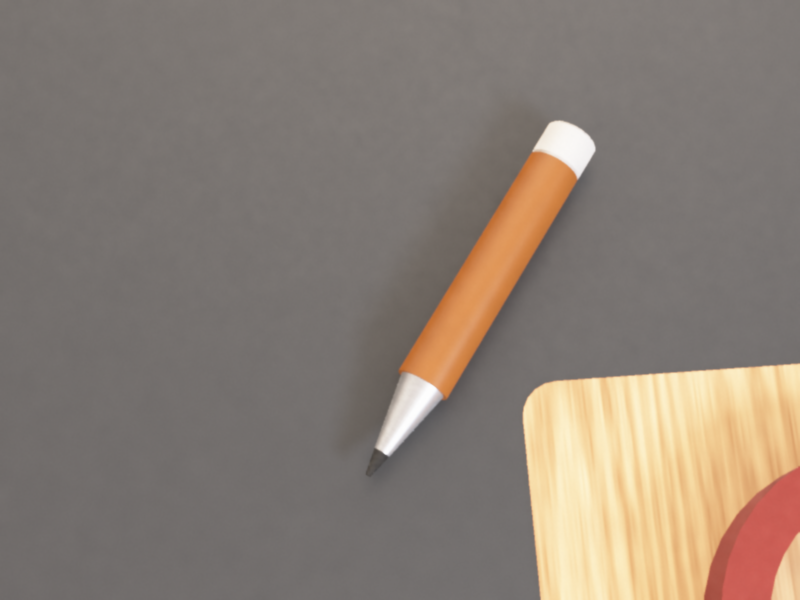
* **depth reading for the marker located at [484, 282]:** 423 millimeters
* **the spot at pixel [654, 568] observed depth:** 416 millimeters
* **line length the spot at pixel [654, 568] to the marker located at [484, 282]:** 102 millimeters
